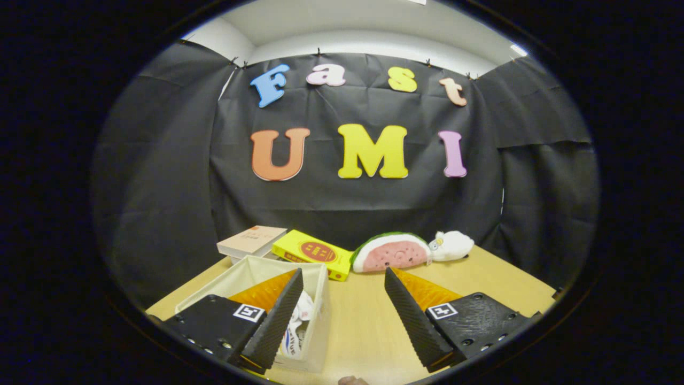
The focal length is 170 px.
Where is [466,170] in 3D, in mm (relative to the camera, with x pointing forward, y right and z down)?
(810, 692, -166)

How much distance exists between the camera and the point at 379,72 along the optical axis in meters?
0.80

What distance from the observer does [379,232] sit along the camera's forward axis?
84.5 cm

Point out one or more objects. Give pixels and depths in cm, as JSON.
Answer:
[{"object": "wooden table", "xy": [481, 272], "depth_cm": 40.4}, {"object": "yellow book", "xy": [313, 252], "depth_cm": 53.3}, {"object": "small white plush", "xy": [451, 245], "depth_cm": 53.5}, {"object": "watermelon-slice plush", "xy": [393, 252], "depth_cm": 52.2}, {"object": "pale book", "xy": [251, 241], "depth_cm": 49.9}]

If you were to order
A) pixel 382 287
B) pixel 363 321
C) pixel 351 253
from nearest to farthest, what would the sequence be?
pixel 363 321 < pixel 382 287 < pixel 351 253

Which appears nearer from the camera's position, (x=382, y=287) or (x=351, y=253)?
(x=382, y=287)

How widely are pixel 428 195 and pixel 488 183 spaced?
45.1cm

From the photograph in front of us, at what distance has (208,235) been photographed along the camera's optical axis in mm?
747

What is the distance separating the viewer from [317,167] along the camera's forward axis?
83.5 cm

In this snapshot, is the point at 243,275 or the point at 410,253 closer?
the point at 243,275

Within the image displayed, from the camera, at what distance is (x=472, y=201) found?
0.81m

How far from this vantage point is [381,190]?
838mm

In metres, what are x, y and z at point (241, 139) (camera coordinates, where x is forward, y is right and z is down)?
(0.818, -0.620, -0.377)

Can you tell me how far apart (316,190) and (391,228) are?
43.5 cm

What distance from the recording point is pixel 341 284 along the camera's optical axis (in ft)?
1.49

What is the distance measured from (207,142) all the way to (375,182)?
3.525 ft

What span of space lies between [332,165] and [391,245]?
518mm

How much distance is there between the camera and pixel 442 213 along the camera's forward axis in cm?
84.6
